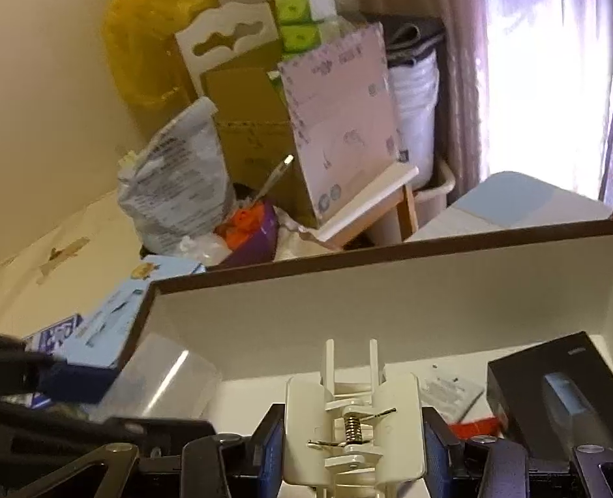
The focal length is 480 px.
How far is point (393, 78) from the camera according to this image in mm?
1264

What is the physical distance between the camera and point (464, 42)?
131.0 centimetres

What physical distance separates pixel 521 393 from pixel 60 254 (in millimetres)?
1322

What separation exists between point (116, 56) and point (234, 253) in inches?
31.52

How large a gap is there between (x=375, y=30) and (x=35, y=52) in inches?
38.51

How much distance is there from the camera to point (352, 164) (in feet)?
3.96

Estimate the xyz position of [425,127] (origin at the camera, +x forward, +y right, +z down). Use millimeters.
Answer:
(1446, 360, -380)

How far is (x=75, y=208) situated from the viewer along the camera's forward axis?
4.866 ft

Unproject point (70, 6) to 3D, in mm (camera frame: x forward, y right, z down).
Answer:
(1216, -721, -741)

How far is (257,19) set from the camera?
1.32 m

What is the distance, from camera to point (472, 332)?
34.7 cm

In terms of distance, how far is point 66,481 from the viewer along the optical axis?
75 mm

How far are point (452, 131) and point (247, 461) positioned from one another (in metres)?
1.57

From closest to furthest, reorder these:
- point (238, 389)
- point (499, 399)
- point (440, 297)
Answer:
1. point (499, 399)
2. point (440, 297)
3. point (238, 389)

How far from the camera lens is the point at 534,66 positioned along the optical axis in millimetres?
1227

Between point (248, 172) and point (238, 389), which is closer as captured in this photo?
point (238, 389)

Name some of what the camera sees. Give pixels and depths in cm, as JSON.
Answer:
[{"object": "black carton", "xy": [569, 404], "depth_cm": 25.8}, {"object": "cream hair clip", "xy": [354, 424], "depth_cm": 12.4}, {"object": "cup", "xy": [165, 378], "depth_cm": 19.6}]

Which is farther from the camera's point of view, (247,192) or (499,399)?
(247,192)
